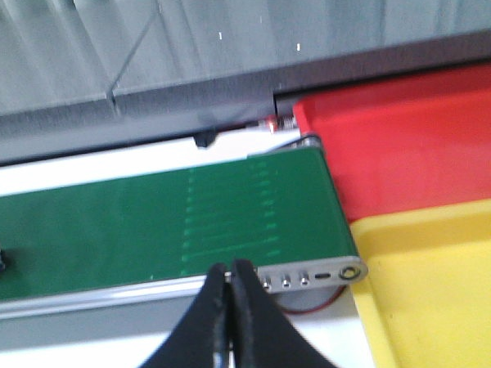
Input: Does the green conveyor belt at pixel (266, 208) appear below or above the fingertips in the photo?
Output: Above.
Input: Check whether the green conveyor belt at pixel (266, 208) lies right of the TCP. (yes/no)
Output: Yes.
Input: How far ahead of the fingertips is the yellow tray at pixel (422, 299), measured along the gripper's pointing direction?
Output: Roughly 18.3 cm.
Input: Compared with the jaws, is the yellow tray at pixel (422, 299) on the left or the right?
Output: Right.
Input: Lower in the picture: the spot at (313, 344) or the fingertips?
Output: The spot at (313, 344).
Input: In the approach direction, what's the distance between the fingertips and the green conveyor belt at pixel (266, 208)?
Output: Roughly 22.9 cm.
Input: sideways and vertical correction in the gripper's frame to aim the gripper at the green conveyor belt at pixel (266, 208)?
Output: 3.1 cm right, 7.5 cm down.
